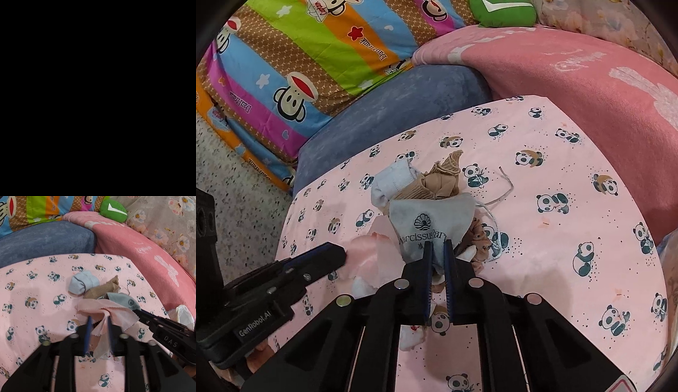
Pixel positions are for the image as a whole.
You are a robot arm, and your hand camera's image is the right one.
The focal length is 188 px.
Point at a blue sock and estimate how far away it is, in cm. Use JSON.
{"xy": [392, 181], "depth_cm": 20.5}
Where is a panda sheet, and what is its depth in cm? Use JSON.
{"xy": [558, 241], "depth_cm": 14.1}
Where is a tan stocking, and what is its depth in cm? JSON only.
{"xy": [440, 181], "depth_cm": 17.6}
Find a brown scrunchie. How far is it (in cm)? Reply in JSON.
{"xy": [478, 238], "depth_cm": 15.5}
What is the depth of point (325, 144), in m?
0.50
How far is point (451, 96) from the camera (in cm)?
48.9
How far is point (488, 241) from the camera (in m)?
0.16
